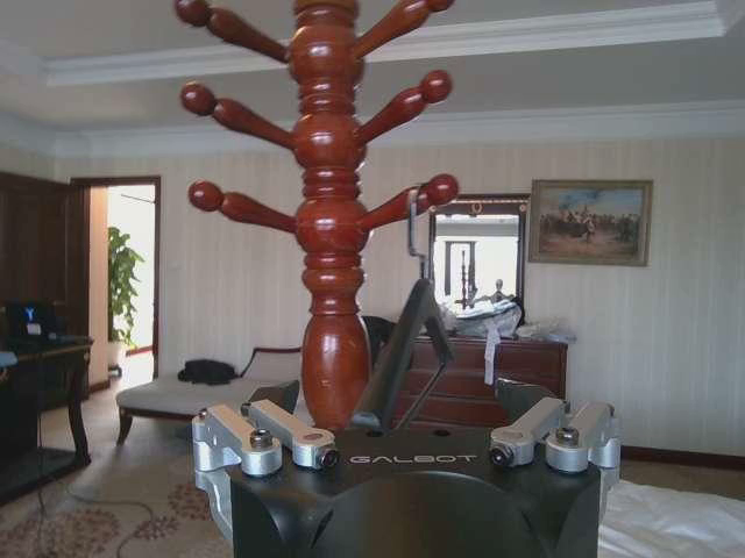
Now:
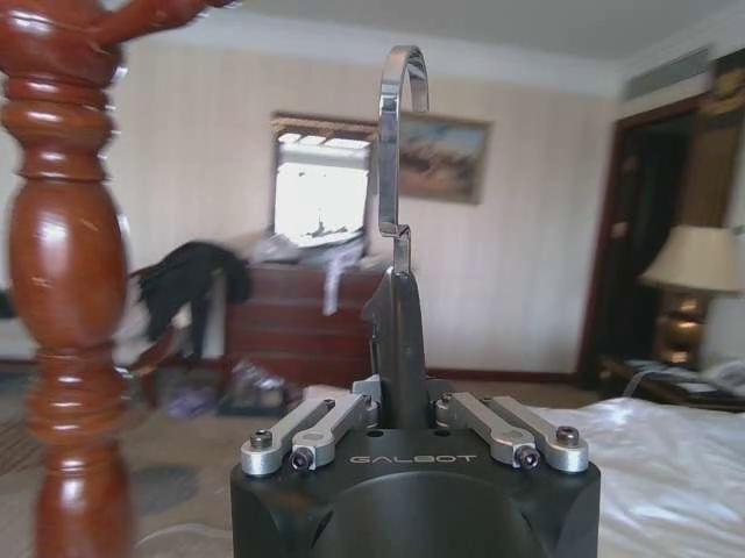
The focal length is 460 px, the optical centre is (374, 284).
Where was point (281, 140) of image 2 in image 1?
[434, 218]
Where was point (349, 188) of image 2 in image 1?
[502, 258]
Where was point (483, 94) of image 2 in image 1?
[640, 153]
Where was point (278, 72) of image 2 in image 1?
[430, 159]
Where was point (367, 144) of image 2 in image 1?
[518, 214]
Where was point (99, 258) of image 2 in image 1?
[356, 365]
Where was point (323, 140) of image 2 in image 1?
[474, 212]
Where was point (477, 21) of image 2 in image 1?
[627, 85]
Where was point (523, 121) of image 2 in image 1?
[691, 174]
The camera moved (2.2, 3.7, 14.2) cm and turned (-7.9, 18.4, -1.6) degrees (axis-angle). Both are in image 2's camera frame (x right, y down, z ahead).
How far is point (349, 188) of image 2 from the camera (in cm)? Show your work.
Same point in image 1: (502, 258)
Lens distortion: small
Corrected for the turn = (502, 258) rotated by (7.9, -18.4, 1.6) degrees = (353, 197)
Parallax in y = 197 - 188 = 9 px, too small to triangulate
Depth ≈ 334.3 cm
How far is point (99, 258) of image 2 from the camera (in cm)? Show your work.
Same point in image 1: (356, 365)
Lens distortion: small
Corrected for the turn = (356, 365) rotated by (7.9, -18.4, 1.6) degrees = (200, 301)
Parallax in x = 200 - 99 = 101 px
Pixels from centre = 200 - 374 = -174 px
Depth = (focal length * move right - pixels from centre * move ahead) / parallax = (460 * 2.2 - (-174) * 14.2) / 101 = (1012 - (-2470.8)) / 101 = 3482.8 / 101 = 34.5 cm
